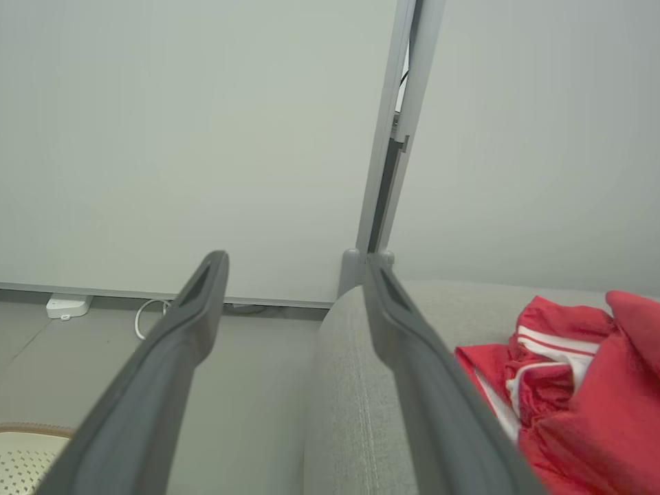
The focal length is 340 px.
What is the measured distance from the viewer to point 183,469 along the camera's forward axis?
535 millimetres

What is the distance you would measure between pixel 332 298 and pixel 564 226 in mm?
549

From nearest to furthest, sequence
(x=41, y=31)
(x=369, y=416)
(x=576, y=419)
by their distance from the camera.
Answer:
(x=576, y=419), (x=369, y=416), (x=41, y=31)

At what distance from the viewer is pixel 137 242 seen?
2.389 ft

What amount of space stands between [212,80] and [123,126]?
19.8cm

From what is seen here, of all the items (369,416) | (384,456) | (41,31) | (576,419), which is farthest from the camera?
(41,31)

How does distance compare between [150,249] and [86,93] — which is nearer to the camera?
[86,93]

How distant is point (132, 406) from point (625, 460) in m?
0.274

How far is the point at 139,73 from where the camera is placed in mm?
565

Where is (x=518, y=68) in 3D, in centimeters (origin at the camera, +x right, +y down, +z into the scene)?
(33.3, -31.8, 61.1)

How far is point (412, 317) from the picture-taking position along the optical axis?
0.083m

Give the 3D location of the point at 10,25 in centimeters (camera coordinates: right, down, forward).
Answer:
(-55.7, -39.0, 50.3)

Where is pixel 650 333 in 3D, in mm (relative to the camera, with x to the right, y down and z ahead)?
(217, 58, 237)

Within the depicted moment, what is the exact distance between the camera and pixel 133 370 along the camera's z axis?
0.065 metres

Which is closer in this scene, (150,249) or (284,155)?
(284,155)

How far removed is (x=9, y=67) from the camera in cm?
53.3

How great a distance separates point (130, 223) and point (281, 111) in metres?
0.415

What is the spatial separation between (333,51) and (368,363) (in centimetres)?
51.6

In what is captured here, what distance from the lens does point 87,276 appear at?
0.760m

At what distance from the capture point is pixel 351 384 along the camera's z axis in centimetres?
34.7

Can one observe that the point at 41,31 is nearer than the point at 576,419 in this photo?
No

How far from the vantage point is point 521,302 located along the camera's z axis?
0.460 metres

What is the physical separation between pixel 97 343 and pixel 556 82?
109.6cm
